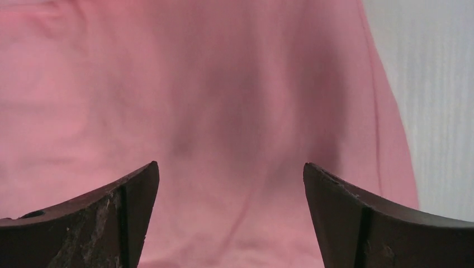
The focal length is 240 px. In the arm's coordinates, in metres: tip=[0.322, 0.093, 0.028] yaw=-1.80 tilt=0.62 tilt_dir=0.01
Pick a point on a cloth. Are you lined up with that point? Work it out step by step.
Cloth: pixel (232, 89)
Where the gripper would land, going straight down: (234, 160)
Gap right in the picture ≈ -0.001 m
Gap up in the picture ≈ 0.047 m
Picture right, in the arm's axes = (cos(yaw), sin(yaw)) = (cos(-1.80), sin(-1.80)) = (-0.227, -0.974)
Picture up, in the arm's axes = (-sin(yaw), cos(yaw)) = (0.974, -0.227)
Move = gap right × picture right + gap up × picture up = -0.001 × (-0.227, -0.974) + 0.047 × (0.974, -0.227) = (0.046, -0.010) m
New position = tip + move = (0.322, 0.093) + (0.046, -0.010) = (0.368, 0.083) m
Length of the move = √(0.046² + (-0.010)²) = 0.047 m
Lined up (within 0.02 m)? 0.047 ≥ 0.02, so no
